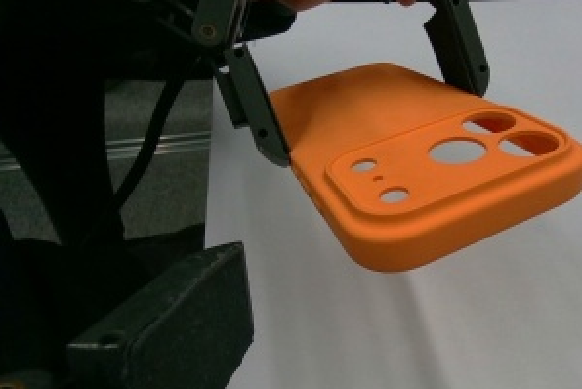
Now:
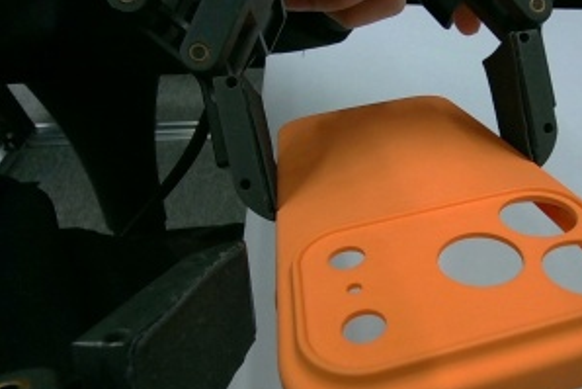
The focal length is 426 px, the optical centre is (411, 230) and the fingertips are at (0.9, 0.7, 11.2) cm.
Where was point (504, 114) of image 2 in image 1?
[447, 64]
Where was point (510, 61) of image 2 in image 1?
[447, 21]
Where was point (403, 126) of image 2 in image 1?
[365, 85]
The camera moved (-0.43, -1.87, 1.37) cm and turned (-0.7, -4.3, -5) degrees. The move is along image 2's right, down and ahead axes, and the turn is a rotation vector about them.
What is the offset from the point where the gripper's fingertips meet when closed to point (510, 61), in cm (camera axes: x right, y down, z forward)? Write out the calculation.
Match in image 1: (447, 21)
Lens distortion: small
Without the rotation = (447, 21) rotated by (0.7, 4.3, 5) degrees = (498, 18)
Shift in y = 18 − 61 = -43 px
Pixels from centre = 18 − 230 = -212 px
Depth = (focal length × move down − pixels from centre × move ahead) ÷ shift = (426 × (-1.87) − (-212) × 1.37) ÷ (-43) = (-796.62 − (-290.44)) ÷ (-43) = -506.18 ÷ (-43) = 11.8 cm
Right of the camera = (x − centre x) × depth ÷ focal length = (510 − 411) × 11.8 ÷ 426 = 2.7 cm
Down from the camera = (y − centre y) × depth ÷ focal length = (61 − 230) × 11.8 ÷ 426 = -4.7 cm
Offset = (right, down, depth) − fingertips = (2.7, -4.7, 11.8) − (0.9, 0.7, 11.2) = (1.8, -5.4, 0.6) cm
Between the fingers? no
